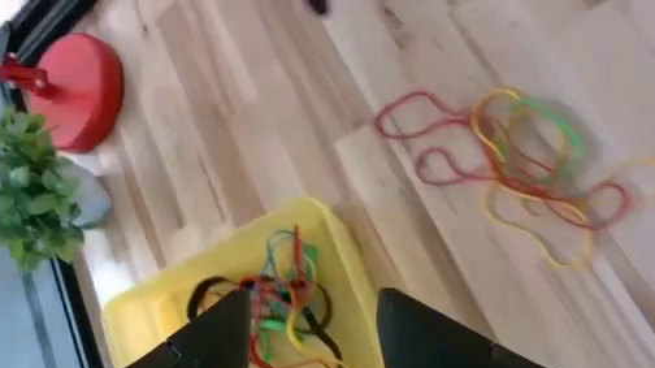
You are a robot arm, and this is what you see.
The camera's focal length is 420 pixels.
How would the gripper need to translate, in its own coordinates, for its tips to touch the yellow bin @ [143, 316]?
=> To bring the fingertips to the yellow bin, the gripper must move 16 cm to the left, 18 cm down and 30 cm forward.
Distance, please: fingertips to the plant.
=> From the fingertips, the distance to the plant comes to 41 cm.
